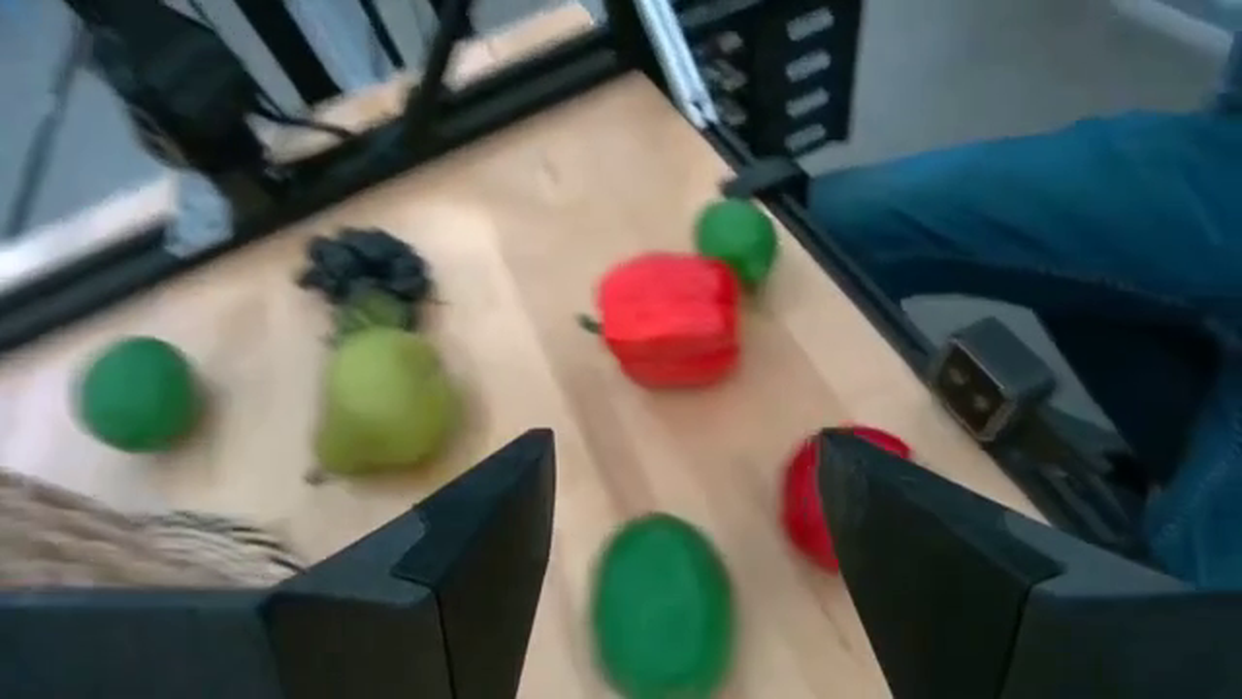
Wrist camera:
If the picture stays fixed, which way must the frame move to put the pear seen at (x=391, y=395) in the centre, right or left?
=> left
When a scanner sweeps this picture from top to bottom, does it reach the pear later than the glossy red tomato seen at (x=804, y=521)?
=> no
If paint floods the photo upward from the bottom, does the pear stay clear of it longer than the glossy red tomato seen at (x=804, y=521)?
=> yes
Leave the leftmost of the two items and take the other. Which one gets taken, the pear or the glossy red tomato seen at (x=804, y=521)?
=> the glossy red tomato
